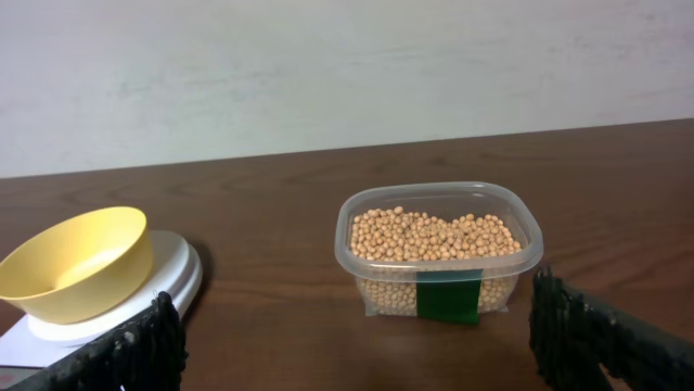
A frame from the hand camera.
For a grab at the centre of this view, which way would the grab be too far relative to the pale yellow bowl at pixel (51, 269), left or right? right
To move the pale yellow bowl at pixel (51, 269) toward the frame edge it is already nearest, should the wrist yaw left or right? right
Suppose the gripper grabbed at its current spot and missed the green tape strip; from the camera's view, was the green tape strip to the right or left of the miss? right
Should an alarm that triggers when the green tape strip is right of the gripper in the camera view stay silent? no
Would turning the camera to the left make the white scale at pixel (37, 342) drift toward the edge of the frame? no
